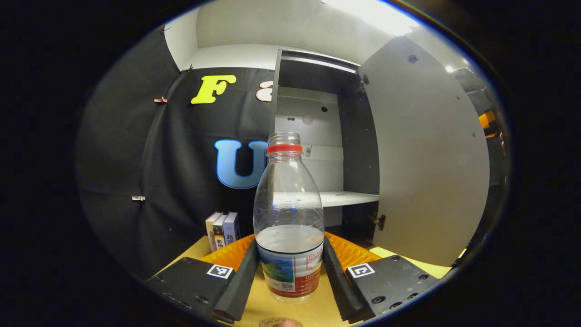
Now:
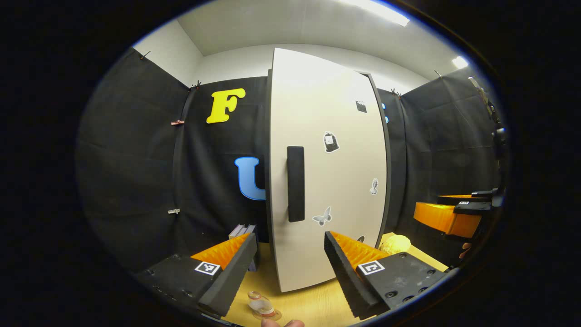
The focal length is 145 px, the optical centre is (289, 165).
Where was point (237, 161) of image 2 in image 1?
[217, 144]
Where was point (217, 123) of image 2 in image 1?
[201, 104]
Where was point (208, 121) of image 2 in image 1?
[192, 101]
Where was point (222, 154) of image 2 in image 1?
[201, 136]
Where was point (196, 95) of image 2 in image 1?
[185, 78]
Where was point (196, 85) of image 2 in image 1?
[188, 69]
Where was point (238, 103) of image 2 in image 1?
[227, 88]
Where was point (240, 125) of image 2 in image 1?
[225, 108]
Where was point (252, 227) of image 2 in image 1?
[234, 214]
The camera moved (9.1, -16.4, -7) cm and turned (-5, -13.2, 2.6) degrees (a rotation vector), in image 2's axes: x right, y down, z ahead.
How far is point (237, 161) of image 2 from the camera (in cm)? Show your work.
In image 1: (217, 144)
Lens distortion: too large to triangulate
Depth ~ 87.9 cm
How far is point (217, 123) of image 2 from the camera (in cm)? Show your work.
In image 1: (201, 104)
Lens distortion: too large to triangulate
Depth ~ 88.8 cm
